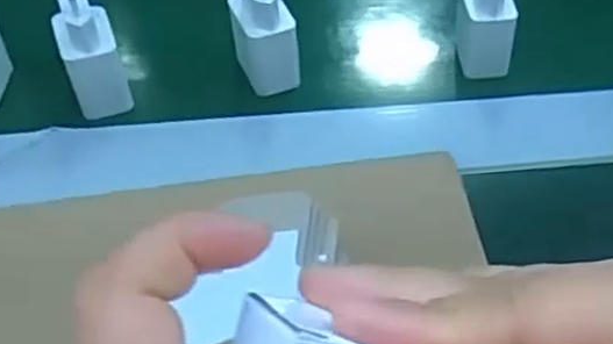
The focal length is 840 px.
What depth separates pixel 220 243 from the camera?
0.18 metres

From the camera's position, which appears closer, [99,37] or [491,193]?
[491,193]

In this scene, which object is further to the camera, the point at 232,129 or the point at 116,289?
the point at 232,129

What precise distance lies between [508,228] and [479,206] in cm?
1.9

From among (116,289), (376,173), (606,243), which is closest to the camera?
(116,289)

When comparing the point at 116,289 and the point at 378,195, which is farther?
the point at 378,195

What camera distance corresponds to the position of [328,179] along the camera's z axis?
42.4 centimetres

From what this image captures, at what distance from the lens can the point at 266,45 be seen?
46.9 centimetres

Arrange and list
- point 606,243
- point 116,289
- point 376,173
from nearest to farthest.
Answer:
1. point 116,289
2. point 606,243
3. point 376,173

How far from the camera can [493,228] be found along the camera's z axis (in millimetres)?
399

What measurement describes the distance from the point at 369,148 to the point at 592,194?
0.12 metres

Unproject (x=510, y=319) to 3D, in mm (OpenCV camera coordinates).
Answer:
(41, 30, 165)

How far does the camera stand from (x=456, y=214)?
0.41 metres

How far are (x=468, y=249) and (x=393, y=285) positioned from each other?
0.694ft

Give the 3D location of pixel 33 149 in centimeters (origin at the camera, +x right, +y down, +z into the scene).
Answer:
(-13.5, -1.1, 45.0)

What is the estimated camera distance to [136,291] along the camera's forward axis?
0.17m

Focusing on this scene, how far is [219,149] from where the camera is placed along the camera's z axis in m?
0.44

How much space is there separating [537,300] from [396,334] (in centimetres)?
2.9

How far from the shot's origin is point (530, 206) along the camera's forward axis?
405 mm

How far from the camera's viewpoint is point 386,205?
0.41m

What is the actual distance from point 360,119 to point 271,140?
5.0 cm

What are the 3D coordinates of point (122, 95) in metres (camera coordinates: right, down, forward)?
(-0.099, -0.041, 0.484)

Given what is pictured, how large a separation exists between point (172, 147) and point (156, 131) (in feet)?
0.07
